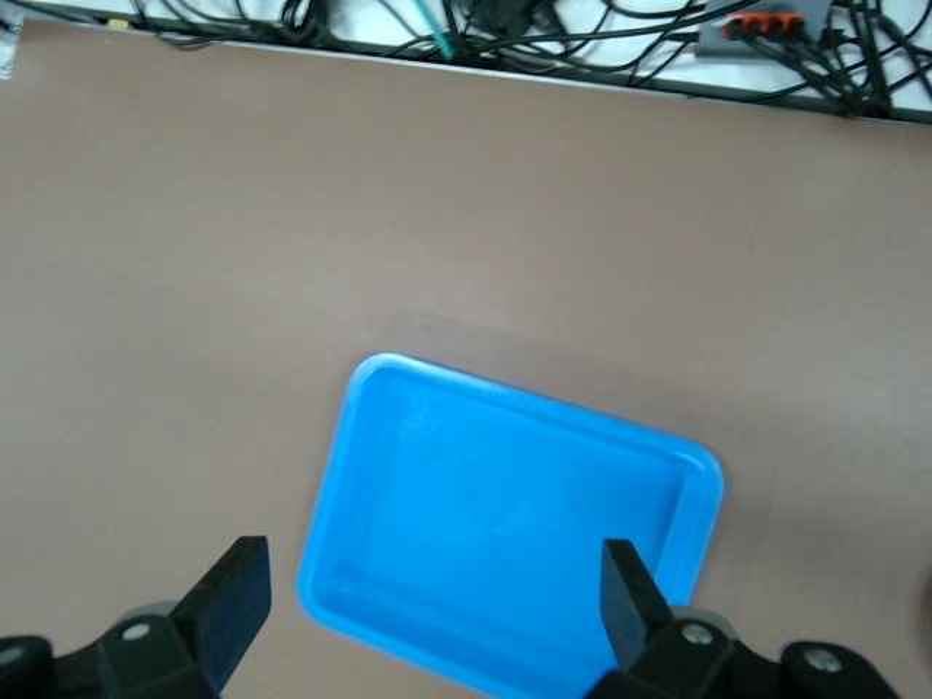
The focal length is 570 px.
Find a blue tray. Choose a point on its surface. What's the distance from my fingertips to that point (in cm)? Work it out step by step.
Where the fingertips would meet: at (435, 569), depth ≈ 16.4 cm
Blue tray: at (474, 494), depth ≈ 52.3 cm
Ahead = object depth - fingertip depth = 52.3 - 16.4 = 35.9 cm
Right of the fingertips ≈ 1.3 cm
Down from the fingertips ≈ 6.6 cm
Straight-line distance = √(ahead² + right² + down²) = √(35.9² + 1.3² + 6.6²) = 36.5 cm
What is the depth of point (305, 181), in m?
0.561
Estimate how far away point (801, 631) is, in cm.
47.1
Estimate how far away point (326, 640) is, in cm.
55.1
